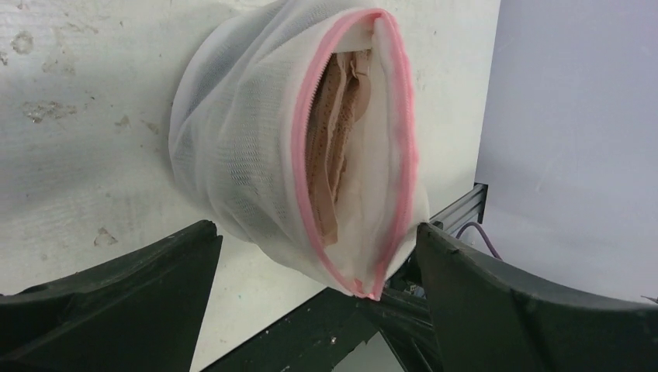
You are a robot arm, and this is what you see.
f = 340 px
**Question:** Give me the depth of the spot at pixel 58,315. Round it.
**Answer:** about 6 cm

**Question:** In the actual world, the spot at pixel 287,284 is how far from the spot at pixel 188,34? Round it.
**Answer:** about 24 cm

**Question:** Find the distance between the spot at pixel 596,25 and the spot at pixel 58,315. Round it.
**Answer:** about 72 cm

